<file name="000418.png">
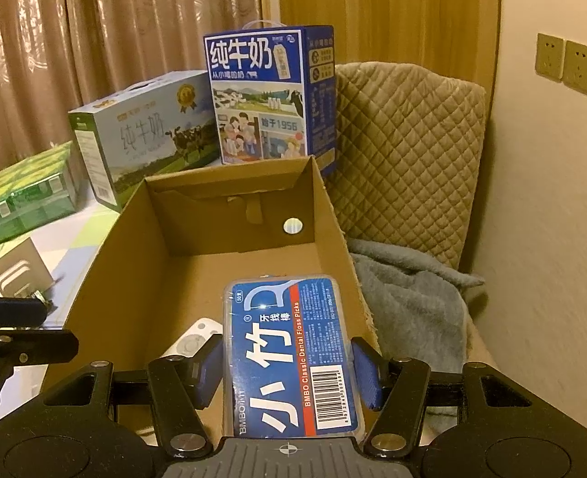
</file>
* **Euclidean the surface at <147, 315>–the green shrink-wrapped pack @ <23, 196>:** 440 mm
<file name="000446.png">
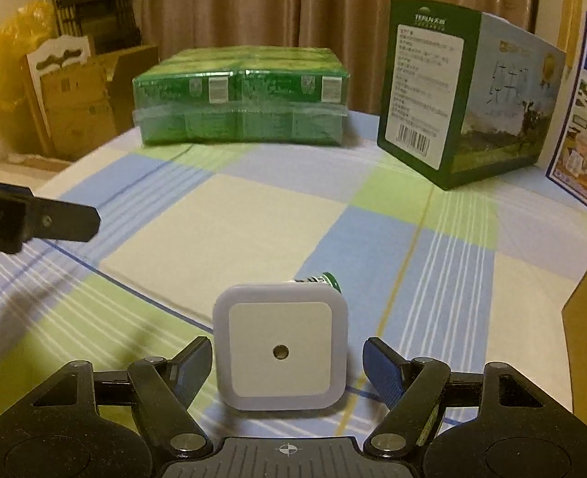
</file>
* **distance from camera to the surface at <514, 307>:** 220 mm
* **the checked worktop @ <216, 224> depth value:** 288 mm
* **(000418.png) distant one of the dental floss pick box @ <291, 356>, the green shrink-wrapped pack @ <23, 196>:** the green shrink-wrapped pack
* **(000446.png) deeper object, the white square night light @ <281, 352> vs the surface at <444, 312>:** the surface at <444, 312>
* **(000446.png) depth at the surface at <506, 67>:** 282 mm
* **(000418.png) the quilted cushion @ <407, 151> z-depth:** 681 mm
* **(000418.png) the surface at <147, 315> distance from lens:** 353 mm
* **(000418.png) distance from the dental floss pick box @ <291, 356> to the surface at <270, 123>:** 517 mm
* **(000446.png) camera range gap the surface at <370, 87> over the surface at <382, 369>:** 1147 mm
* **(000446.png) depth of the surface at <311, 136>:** 408 mm
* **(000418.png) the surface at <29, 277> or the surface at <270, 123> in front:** the surface at <29, 277>
